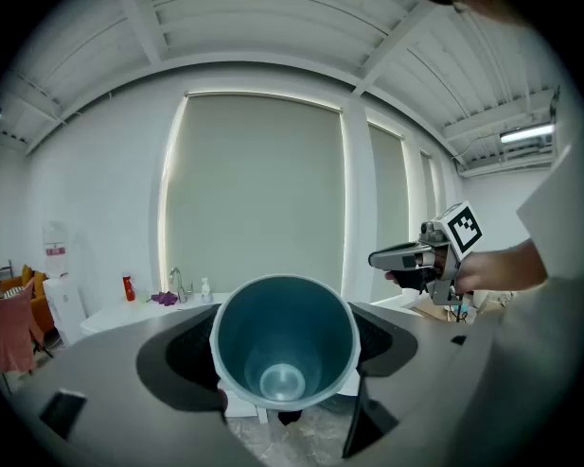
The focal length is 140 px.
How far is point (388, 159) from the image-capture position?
1.377 m

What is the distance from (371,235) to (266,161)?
3.496ft

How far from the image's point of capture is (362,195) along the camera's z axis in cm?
110.0

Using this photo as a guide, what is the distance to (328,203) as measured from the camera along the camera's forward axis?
1202mm

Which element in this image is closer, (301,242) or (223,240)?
(223,240)

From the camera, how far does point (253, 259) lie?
106.4cm

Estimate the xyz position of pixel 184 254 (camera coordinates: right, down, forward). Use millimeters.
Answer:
(-826, 163, 933)

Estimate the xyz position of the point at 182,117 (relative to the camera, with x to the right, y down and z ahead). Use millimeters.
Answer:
(-954, -1026, 853)

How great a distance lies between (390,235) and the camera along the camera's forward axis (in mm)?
1391

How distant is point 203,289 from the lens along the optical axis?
0.787 m

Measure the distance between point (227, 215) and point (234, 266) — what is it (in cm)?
39.2

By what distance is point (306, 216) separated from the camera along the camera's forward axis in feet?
3.792

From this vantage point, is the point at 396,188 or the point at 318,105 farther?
the point at 396,188

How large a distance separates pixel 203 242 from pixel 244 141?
2.851 ft

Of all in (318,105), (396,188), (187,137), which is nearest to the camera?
(187,137)

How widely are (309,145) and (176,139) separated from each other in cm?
114.4

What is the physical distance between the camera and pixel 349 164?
1182mm
